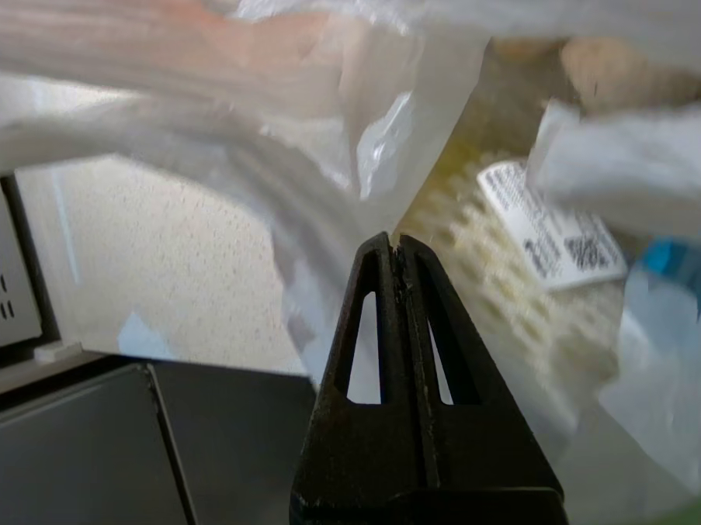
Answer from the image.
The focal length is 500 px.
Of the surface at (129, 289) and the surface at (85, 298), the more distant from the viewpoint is the surface at (85, 298).
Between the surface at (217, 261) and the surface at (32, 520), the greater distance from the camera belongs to the surface at (32, 520).
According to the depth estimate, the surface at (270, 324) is 0.411 meters from the camera.
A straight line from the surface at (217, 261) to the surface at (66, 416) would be 0.418 meters long.
